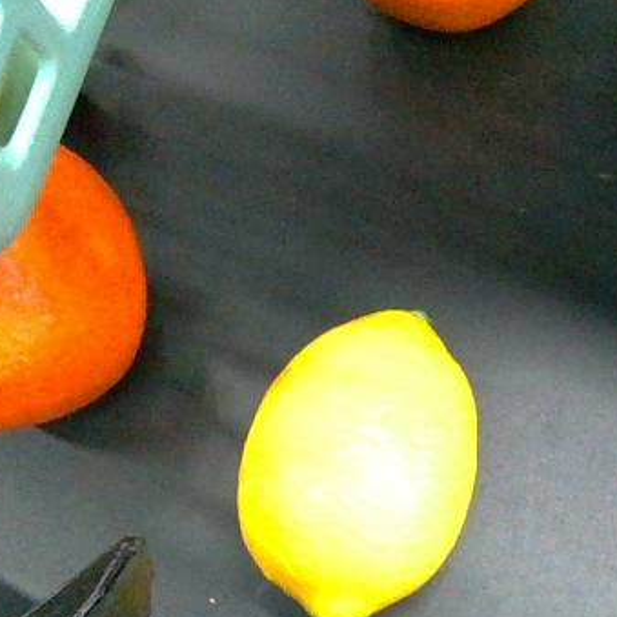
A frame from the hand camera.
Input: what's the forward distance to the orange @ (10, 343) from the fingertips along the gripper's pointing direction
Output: It's 91 millimetres.
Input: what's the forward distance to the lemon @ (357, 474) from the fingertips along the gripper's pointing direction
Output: It's 69 millimetres.
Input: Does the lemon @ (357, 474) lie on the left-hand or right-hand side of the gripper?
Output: Left, that's it.
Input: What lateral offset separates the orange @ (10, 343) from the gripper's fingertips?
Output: Close to 103 millimetres to the left.
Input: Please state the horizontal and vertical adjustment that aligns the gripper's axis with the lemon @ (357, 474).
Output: Go 14 millimetres to the left and 35 millimetres down.
